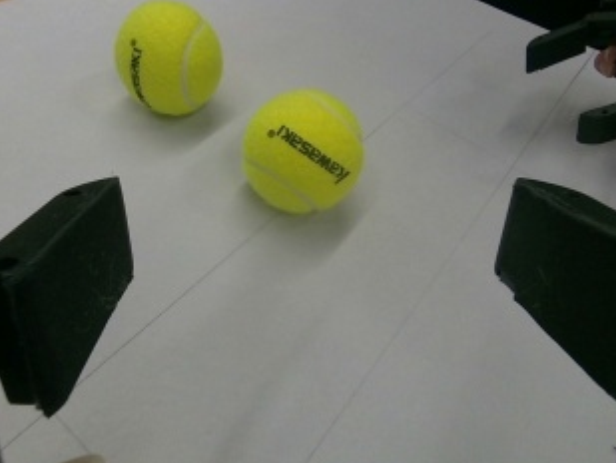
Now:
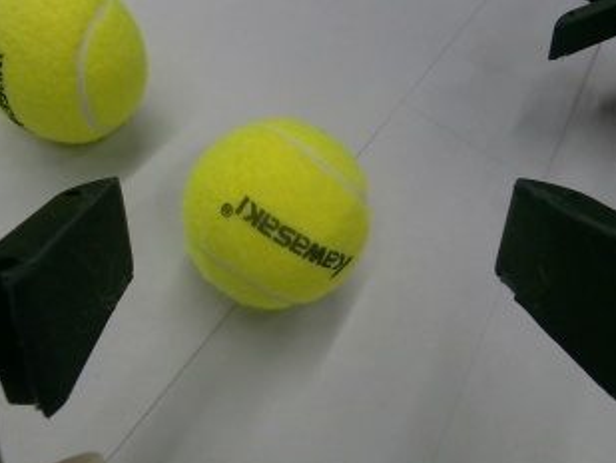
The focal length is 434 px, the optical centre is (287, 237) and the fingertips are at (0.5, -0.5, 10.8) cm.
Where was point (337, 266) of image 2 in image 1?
[339, 175]
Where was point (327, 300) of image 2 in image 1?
[335, 212]
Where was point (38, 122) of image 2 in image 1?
[155, 95]
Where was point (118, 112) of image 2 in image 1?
[203, 93]
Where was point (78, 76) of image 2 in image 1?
[183, 65]
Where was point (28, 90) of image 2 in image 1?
[153, 73]
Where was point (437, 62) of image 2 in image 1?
[439, 80]
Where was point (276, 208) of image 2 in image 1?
[301, 131]
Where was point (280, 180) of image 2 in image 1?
[304, 116]
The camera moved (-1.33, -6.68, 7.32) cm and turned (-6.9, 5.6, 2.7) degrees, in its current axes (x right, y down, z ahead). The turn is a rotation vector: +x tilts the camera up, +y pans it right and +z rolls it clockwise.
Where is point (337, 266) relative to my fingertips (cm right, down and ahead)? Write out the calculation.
Match in image 1: (339, 175)
Lens distortion: small
Without the rotation = (339, 175) rotated by (6.9, -5.6, -2.7) degrees = (293, 120)
Shift in y = 120 − 266 = -146 px
Pixels from centre = 120 − 237 = -117 px
Depth = (focal length × move down − pixels from centre × move ahead) / shift = (434 × (-6.68) − (-117) × 7.32) / (-146) = (-2899.12 − (-856.44)) / (-146) = -2042.68 / (-146) = 14.0 cm
Right of the camera = (x − centre x) × depth / focal length = (337 − 287) × 14.0 / 434 = 1.6 cm
Down from the camera = (y − centre y) × depth / focal length = (266 − 237) × 14.0 / 434 = 0.9 cm
Offset = (right, down, depth) − fingertips = (1.6, 0.9, 14.0) − (0.5, -0.5, 10.8) = (1.1, 1.4, 3.2) cm
Would closing now pinch that exact spot? no
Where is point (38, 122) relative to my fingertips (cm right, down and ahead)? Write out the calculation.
Match in image 1: (155, 95)
Lens distortion: small
Without the rotation = (155, 95) rotated by (6.9, -5.6, -2.7) degrees = (91, 36)
Shift in y = 36 − 122 = -86 px
Pixels from centre = 36 − 237 = -201 px
Depth = (focal length × move down − pixels from centre × move ahead) / shift = (434 × (-6.68) − (-201) × 7.32) / (-86) = (-2899.12 − (-1471.32)) / (-86) = -1427.8 / (-86) = 16.6 cm
Right of the camera = (x − centre x) × depth / focal length = (38 − 287) × 16.6 / 434 = -9.5 cm
Down from the camera = (y − centre y) × depth / focal length = (122 − 237) × 16.6 / 434 = -4.4 cm
Offset = (right, down, depth) − fingertips = (-9.5, -4.4, 16.6) − (0.5, -0.5, 10.8) = (-10.0, -3.9, 5.8) cm
Would closing now pinch that exact spot? no
